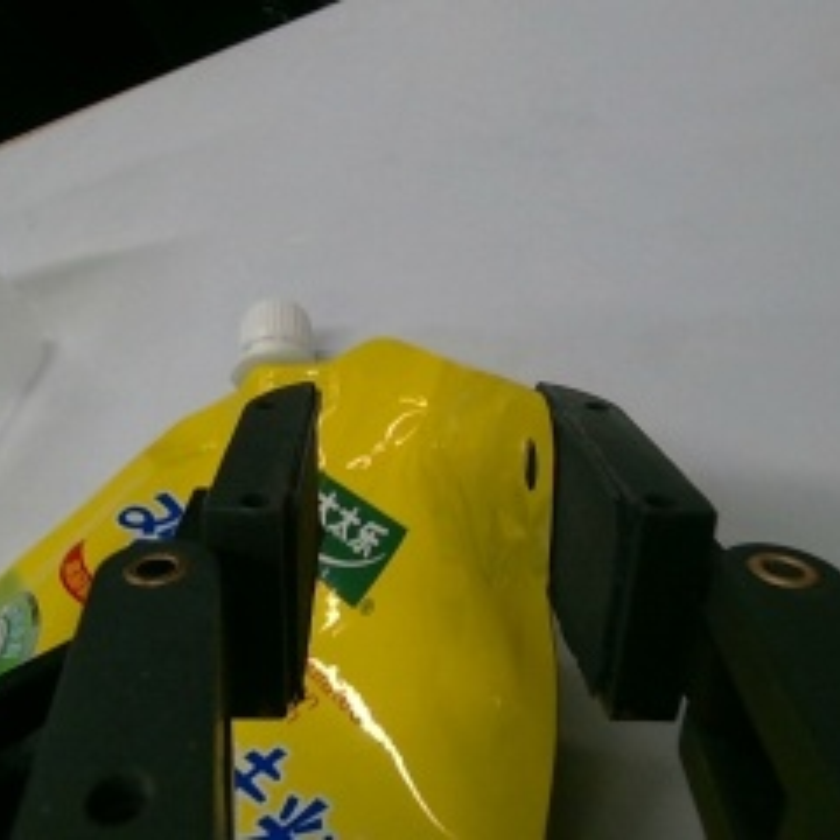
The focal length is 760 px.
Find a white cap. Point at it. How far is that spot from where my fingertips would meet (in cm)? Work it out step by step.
Where the fingertips would meet: at (419, 463), depth ≈ 11.2 cm
White cap: at (278, 327), depth ≈ 19.9 cm
Forward = object depth − fingertip depth = 19.9 − 11.2 = 8.7 cm
Right of the fingertips ≈ -3.0 cm
Down from the fingertips ≈ -3.1 cm
Straight-line distance = √(forward² + right² + down²) = √(8.7² + (-3.0)² + (-3.1)²) = 9.7 cm
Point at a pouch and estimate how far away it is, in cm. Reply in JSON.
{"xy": [442, 579], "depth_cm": 13.5}
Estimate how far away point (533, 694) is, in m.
0.119
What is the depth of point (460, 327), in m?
0.196
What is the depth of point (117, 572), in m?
0.070
